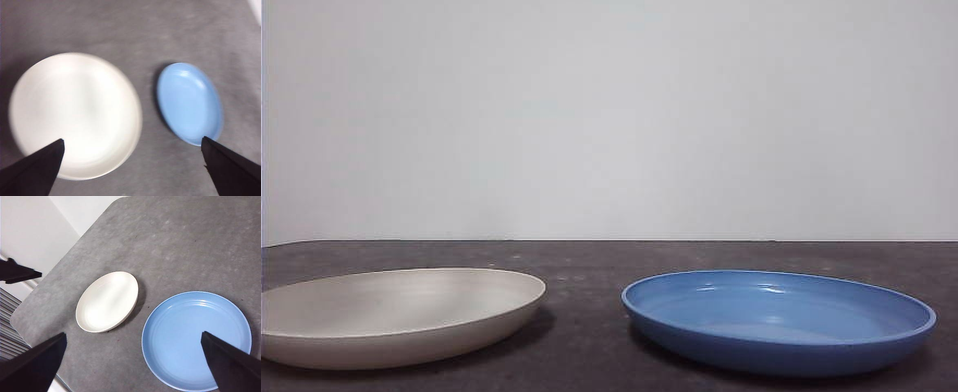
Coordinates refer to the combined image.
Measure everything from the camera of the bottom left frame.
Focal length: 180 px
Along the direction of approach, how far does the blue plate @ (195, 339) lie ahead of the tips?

0.201 meters

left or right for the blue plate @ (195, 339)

right

